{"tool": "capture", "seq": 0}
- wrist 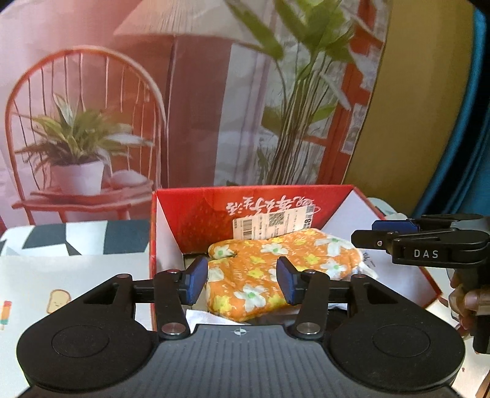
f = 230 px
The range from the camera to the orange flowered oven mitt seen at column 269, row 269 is 24.6 centimetres.
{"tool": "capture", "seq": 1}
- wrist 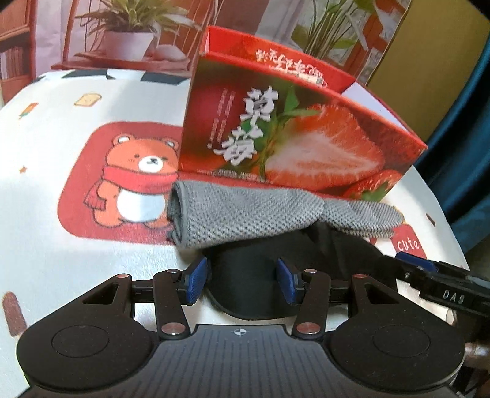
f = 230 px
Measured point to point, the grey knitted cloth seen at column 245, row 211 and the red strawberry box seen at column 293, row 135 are 9.4 centimetres apart.
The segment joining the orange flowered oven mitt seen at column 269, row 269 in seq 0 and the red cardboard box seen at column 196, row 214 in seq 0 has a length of 11.6 centimetres.
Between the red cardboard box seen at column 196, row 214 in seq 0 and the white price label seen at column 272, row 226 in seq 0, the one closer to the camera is the red cardboard box.
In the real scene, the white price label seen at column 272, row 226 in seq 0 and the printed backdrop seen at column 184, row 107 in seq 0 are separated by 28.6 centimetres, point to point.
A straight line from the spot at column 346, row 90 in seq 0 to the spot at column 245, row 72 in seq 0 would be 26.1 centimetres long.
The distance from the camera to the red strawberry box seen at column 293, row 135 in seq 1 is 21.1 centimetres.
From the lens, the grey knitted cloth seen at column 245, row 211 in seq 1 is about 17.6 centimetres away.
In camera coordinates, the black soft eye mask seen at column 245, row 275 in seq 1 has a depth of 15.3 centimetres.
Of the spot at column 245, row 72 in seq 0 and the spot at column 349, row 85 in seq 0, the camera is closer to the spot at column 245, row 72 in seq 0.
